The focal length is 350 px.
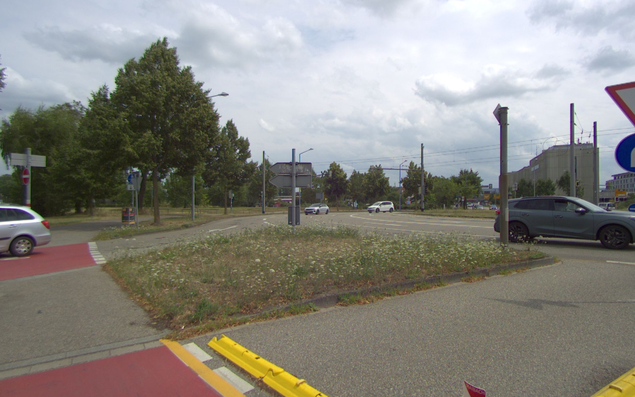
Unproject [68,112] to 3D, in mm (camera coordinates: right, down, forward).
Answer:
(-25880, -8580, 36658)

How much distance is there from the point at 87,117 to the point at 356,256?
21.5 m

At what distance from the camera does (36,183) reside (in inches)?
1345

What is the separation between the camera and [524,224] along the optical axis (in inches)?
481

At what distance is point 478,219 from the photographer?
13411mm

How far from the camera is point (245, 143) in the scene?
1696 inches

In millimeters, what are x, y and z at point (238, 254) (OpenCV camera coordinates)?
(-1932, 1325, 8605)

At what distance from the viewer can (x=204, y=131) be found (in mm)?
24352

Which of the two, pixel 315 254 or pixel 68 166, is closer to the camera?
pixel 315 254

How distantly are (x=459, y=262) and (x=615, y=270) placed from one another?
343 cm

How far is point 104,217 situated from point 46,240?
1920 cm

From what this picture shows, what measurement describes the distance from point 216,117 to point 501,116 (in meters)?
18.8

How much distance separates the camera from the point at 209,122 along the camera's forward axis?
22944 millimetres

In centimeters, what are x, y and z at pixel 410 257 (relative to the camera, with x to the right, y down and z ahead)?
(189, 116, 712)

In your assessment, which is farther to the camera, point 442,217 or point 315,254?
point 442,217

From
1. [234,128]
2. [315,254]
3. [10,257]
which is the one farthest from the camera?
[234,128]

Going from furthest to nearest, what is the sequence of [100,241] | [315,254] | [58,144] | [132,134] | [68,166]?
[58,144], [68,166], [132,134], [100,241], [315,254]

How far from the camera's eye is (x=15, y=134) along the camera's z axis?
3114cm

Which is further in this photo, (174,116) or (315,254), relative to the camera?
(174,116)

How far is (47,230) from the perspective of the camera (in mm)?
11015

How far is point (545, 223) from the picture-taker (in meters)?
11.8

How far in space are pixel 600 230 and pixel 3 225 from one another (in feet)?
57.3

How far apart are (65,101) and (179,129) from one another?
30884 mm
